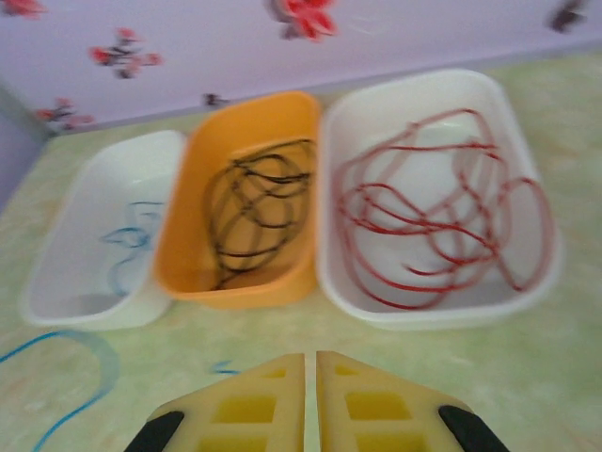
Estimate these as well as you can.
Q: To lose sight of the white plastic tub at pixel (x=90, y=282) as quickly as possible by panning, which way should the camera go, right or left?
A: Right.
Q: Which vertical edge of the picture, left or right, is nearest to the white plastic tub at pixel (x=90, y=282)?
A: Left.
